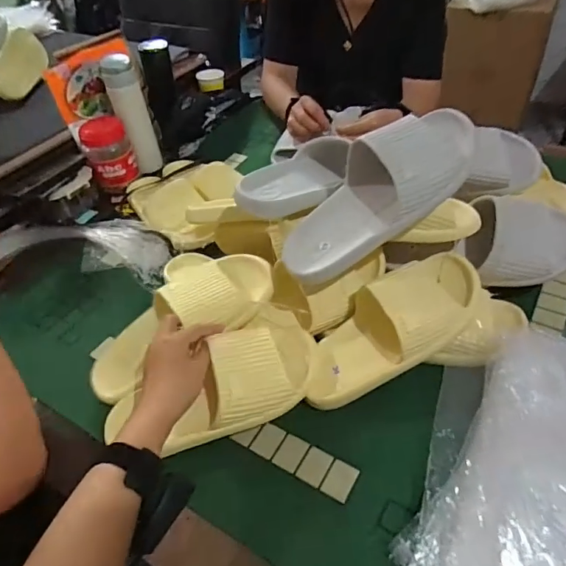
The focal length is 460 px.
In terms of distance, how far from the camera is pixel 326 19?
1.050 m

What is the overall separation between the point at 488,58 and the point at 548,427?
68.07 inches

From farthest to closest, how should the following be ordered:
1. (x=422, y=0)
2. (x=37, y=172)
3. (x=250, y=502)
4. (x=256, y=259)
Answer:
(x=422, y=0)
(x=37, y=172)
(x=256, y=259)
(x=250, y=502)

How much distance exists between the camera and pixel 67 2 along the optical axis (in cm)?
186.0

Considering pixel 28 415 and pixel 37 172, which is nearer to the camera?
pixel 28 415

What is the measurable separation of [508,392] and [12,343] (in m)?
0.650

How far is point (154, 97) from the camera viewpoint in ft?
3.294

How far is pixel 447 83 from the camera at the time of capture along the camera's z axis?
73.58 inches

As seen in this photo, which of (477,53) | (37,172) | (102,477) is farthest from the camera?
(477,53)

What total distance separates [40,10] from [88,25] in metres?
0.592

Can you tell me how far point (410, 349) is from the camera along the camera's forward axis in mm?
506

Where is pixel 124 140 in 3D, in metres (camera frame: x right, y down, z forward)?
(-0.304, -0.274, 0.882)

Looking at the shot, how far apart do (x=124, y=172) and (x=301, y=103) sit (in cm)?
36.5

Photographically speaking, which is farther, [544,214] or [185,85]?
[185,85]

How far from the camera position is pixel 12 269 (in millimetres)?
759

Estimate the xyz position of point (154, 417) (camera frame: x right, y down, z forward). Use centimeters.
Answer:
(-12.0, 12.6, 43.0)

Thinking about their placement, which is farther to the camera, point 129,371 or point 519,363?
point 129,371

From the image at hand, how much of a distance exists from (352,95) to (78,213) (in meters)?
0.682

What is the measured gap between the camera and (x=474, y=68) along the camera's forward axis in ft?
5.905

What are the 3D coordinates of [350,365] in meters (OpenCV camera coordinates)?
(0.080, 0.099, 0.547)

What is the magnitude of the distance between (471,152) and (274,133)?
0.566 m

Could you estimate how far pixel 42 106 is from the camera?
110.5 cm

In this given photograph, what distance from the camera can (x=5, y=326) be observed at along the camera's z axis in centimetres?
67.1
